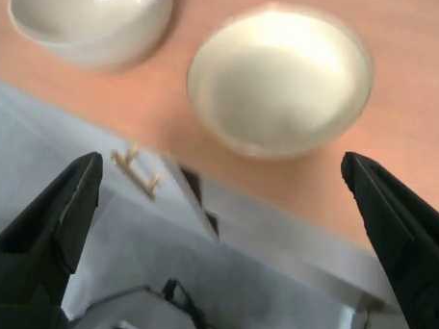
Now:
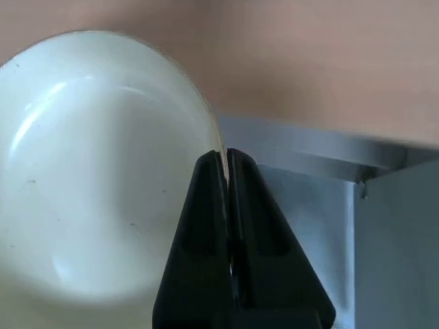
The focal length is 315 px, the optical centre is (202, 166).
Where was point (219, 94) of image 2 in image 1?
[303, 198]
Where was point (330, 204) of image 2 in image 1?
[325, 328]
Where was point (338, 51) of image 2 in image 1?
[431, 193]
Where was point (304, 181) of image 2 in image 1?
[303, 294]
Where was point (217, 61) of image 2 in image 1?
[306, 165]
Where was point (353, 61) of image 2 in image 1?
out of view
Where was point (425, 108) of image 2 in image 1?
out of view
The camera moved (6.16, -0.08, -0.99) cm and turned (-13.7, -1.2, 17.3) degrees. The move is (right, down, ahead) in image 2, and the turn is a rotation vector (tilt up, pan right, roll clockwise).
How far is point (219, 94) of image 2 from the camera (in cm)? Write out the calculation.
Same point in image 1: (303, 198)
Lens distortion: small
With the camera's turn undone = (303, 198) rotated by (13.7, 1.2, -17.3) degrees = (306, 90)
Shift in x = 306 - 219 = 87 px
Pixels from centre = 306 - 202 = 104 px
Depth = (focal length * move right - pixels from centre * move ahead) / shift = (315 * 6.16 - 104 * (-0.99)) / 87 = (1940.4 - (-102.96)) / 87 = 2043.36 / 87 = 23.5 cm
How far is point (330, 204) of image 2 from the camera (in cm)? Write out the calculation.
Same point in image 1: (325, 328)
Lens distortion: small
With the camera's turn undone = (325, 328) rotated by (13.7, 1.2, -17.3) degrees = (353, 203)
Shift in x = 353 - 330 = 23 px
Pixels from centre = 353 - 202 = 151 px
Depth = (focal length * move right - pixels from centre * move ahead) / shift = (315 * 6.16 - 151 * (-0.99)) / 23 = (1940.4 - (-149.49)) / 23 = 2089.89 / 23 = 90.9 cm
